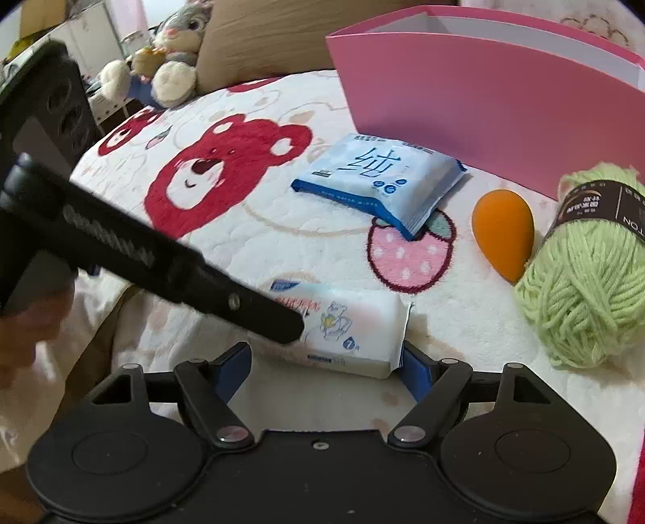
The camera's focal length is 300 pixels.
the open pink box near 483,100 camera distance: 0.151 meters
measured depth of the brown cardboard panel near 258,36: 0.422 meters
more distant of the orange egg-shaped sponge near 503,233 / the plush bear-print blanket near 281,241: The plush bear-print blanket
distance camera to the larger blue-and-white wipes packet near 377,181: 0.195 meters
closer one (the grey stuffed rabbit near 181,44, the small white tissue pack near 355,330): The small white tissue pack
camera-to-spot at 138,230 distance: 0.071 meters
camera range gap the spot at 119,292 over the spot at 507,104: 0.057 meters
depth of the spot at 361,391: 0.136 meters
